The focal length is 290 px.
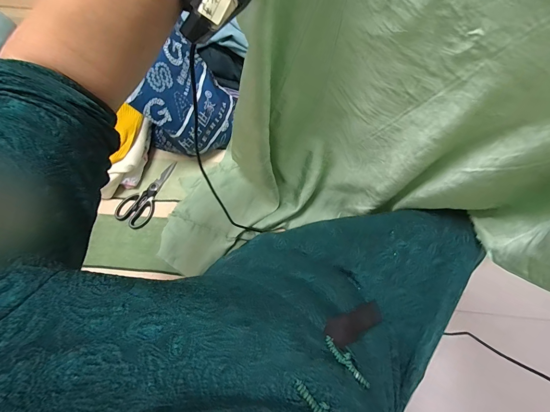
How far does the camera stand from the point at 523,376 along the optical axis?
1005mm

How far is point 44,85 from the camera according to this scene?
0.229 m

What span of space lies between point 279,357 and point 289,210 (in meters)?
0.436

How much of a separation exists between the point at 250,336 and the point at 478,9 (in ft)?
1.099

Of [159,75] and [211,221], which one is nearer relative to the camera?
[159,75]

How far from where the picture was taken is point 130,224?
0.689 m

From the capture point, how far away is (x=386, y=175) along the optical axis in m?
0.503

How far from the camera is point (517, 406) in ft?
3.238

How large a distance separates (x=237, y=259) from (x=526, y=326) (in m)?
1.212

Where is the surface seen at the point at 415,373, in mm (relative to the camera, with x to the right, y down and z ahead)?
(219, 262, 454)

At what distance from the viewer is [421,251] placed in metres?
0.505

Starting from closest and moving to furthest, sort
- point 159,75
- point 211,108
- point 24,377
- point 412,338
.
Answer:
point 24,377 < point 412,338 < point 159,75 < point 211,108

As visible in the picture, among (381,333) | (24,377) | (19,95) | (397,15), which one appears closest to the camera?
(24,377)

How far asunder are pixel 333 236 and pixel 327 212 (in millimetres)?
194

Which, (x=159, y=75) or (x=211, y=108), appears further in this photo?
(x=211, y=108)

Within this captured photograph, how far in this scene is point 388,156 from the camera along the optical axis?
0.475 metres

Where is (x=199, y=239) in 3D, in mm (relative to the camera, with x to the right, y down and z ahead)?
(-173, 78, 669)

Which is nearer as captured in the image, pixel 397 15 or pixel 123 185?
pixel 397 15

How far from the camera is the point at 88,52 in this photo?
24.9 centimetres

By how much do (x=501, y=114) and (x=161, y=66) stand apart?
0.545 meters

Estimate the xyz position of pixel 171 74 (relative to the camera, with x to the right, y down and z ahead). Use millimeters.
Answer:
(-205, -262, 579)

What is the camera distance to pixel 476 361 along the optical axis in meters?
1.098

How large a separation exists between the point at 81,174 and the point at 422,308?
0.520m
